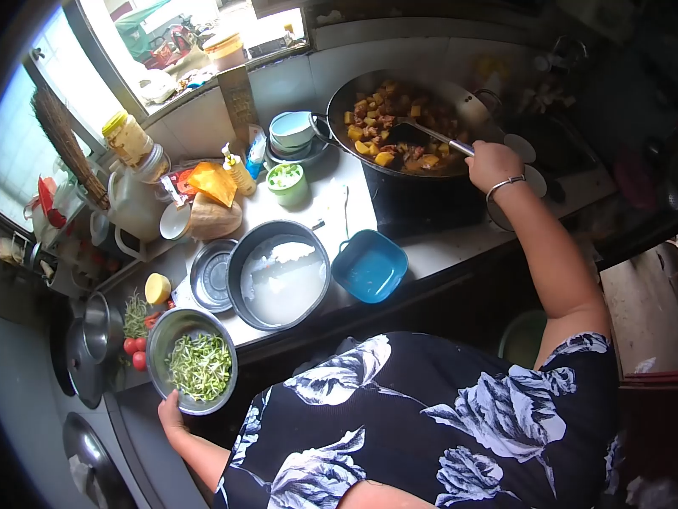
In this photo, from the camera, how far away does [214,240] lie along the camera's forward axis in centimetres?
69.8

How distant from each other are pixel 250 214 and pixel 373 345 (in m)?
0.58

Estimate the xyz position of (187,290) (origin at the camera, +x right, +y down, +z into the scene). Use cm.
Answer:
(-44.8, 10.1, 67.1)

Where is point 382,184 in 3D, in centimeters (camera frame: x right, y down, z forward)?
(10.4, -16.8, 61.0)

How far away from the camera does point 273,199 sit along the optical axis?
75.0cm

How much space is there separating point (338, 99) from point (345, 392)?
581 mm

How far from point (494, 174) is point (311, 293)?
0.43 metres

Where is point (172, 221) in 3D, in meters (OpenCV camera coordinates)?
(-0.531, -0.106, 0.700)

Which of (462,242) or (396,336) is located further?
(462,242)

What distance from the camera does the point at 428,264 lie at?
62.6 centimetres

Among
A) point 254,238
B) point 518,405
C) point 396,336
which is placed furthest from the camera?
point 254,238

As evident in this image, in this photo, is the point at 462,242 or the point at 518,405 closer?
the point at 518,405

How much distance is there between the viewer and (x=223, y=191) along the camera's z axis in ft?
2.11

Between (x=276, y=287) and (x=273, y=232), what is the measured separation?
0.12 metres

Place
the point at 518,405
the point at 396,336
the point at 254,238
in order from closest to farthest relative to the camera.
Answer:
the point at 518,405, the point at 396,336, the point at 254,238

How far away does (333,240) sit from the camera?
661mm

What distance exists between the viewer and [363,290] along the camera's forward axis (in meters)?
0.62

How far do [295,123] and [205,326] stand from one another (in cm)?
58.8

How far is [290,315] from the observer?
0.56m

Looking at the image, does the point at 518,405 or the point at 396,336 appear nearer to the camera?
the point at 518,405

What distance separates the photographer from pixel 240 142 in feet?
2.39

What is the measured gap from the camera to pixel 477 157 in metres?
0.34

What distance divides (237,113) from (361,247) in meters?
0.52
